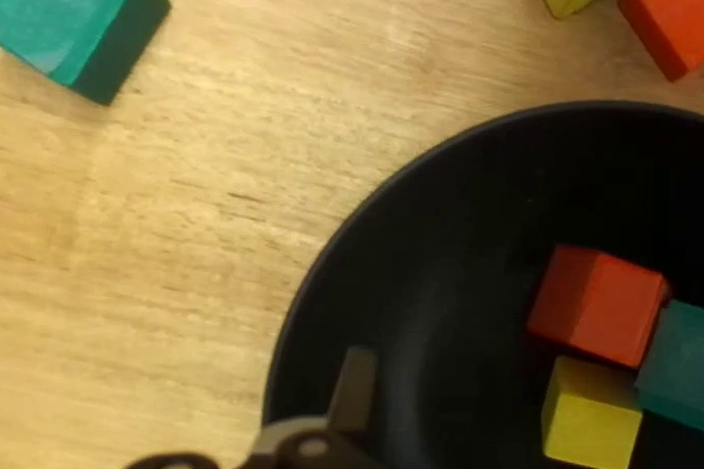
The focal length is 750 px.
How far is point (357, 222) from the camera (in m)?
0.185
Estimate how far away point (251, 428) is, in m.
0.250
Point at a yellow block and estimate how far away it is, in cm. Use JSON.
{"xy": [591, 407], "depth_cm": 22.6}
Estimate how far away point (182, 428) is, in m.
0.249
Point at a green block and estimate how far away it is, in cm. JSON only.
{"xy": [699, 340], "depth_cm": 21.7}
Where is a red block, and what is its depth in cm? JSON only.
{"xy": [600, 299], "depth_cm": 21.5}
